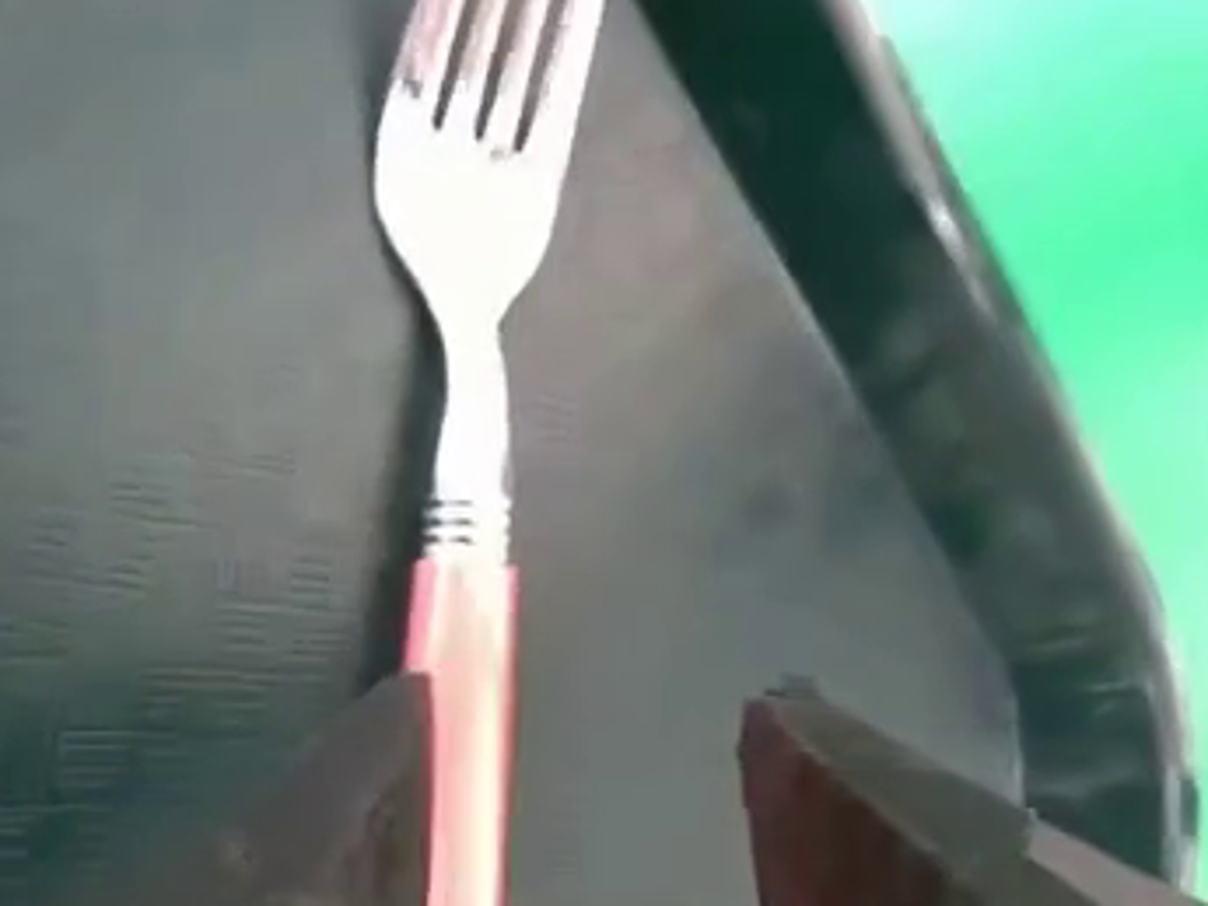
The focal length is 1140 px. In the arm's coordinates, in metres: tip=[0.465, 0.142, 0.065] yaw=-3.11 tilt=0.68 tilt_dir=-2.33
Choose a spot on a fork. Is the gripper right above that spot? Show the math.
Fork: pixel (495, 54)
Where the gripper would land: (379, 701)
Error right in the image ≈ 0.011 m
Error up in the image ≈ 0.088 m
Image right, in the arm's axes = (cos(yaw), sin(yaw)) = (cos(-3.11), sin(-3.11)) = (-1.000, -0.032)
Image up, in the arm's axes = (-sin(yaw), cos(yaw)) = (0.032, -1.000)
Move = error right * image right + error up * image up = 0.011 * (-1.000, -0.032) + 0.088 * (0.032, -1.000) = (-0.008, -0.088) m
Target = tip + move = (0.465, 0.142) + (-0.008, -0.088) = (0.457, 0.054) m
Length of the move = sqrt((-0.008)^2 + (-0.088)^2) = 0.088 m
Lined up (within 0.02 m)? 0.088 >= 0.02, so no
